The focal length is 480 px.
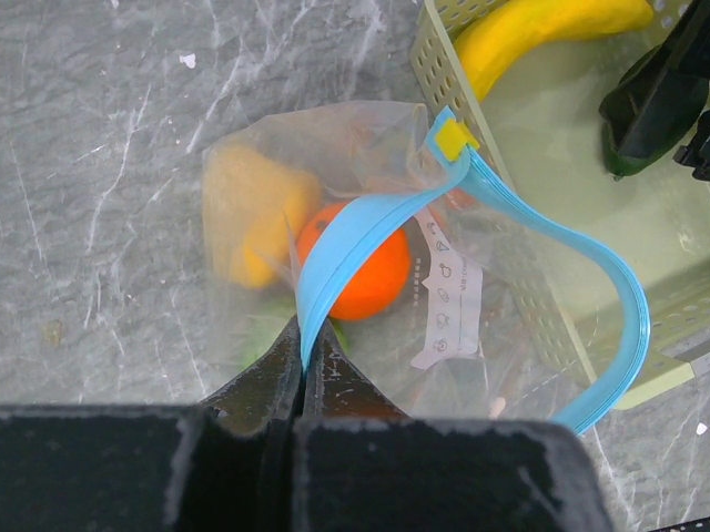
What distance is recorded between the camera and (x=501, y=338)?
0.38 m

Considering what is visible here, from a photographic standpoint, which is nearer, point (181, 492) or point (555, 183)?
point (181, 492)

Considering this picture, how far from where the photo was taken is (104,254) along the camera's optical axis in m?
0.34

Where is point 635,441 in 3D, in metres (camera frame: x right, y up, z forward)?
(0.228, -0.143, 0.396)

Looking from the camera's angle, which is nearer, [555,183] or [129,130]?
[129,130]

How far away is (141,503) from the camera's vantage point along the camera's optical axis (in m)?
0.03

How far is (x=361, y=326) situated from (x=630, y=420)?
235 mm

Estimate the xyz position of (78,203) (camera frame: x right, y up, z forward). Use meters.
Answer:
(-0.204, 0.046, 0.341)

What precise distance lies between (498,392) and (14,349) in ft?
1.20

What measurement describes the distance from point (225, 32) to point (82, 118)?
0.12 meters

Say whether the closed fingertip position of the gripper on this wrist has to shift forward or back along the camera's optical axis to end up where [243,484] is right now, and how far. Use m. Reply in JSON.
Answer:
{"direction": "back", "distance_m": 0.101}

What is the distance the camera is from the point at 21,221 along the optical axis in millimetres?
336

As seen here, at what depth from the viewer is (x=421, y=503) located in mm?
31

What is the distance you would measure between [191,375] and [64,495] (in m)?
0.34

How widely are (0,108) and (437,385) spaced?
0.39 metres

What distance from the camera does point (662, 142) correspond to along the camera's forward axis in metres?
0.31

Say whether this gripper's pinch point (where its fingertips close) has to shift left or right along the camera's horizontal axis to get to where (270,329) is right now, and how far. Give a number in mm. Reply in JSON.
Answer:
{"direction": "left", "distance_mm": 49}

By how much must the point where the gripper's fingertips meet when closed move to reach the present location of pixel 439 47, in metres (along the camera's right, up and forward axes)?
(0.066, 0.155, 0.152)

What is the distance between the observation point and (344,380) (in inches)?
3.64

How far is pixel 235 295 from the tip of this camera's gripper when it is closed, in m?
0.21

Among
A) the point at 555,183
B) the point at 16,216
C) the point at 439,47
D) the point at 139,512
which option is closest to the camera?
the point at 139,512

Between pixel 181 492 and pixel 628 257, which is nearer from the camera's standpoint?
pixel 181 492

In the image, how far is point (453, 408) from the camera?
1.235 ft

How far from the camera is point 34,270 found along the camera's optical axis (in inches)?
13.30

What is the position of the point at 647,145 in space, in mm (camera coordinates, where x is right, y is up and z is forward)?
(178, 73, 299)

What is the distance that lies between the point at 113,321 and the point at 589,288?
0.37m

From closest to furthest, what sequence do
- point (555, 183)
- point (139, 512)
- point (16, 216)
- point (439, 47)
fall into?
point (139, 512) → point (439, 47) → point (16, 216) → point (555, 183)
